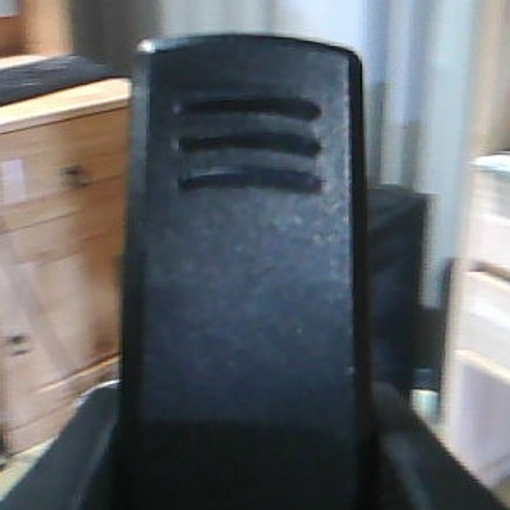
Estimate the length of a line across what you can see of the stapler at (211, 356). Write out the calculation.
Actual span ≈ 3.2 cm
Edges: (123, 356), (369, 356)
Span in the image = 369 - 123 = 246 px
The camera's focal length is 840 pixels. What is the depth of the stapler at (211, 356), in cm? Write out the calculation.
Distance = focal length * actual span / span in the image = 840 * 3.2 / 246 = 10.9 cm
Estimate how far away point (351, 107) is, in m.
0.127
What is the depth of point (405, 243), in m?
1.498
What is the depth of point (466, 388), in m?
1.323
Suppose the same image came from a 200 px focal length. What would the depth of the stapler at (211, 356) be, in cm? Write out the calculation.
Distance = focal length * actual span / span in the image = 200 * 3.2 / 246 = 2.6 cm
